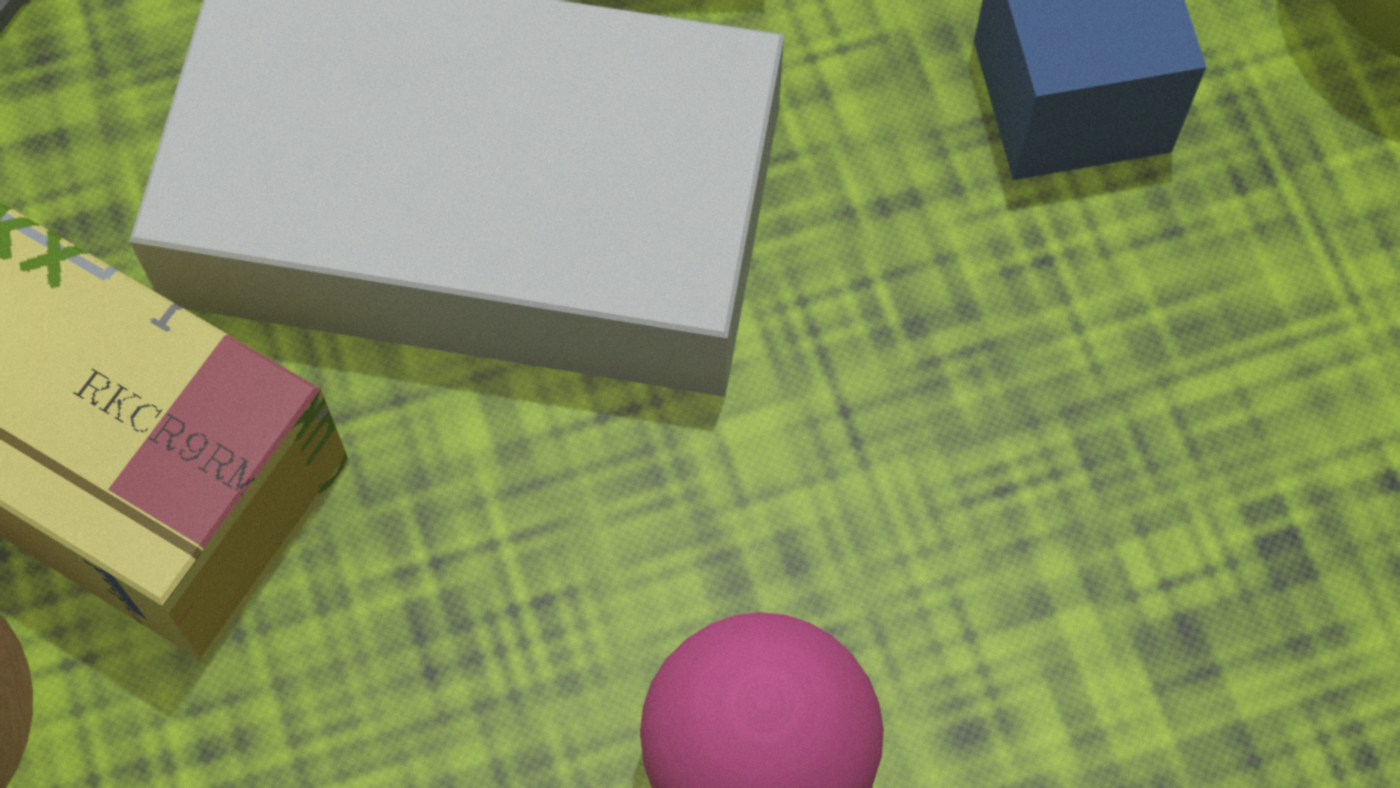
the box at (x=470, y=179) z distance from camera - 40.7 centimeters
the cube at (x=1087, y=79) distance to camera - 41.1 centimeters
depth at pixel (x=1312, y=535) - 41.1 centimeters
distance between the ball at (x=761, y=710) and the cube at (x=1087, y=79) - 13.6 centimeters
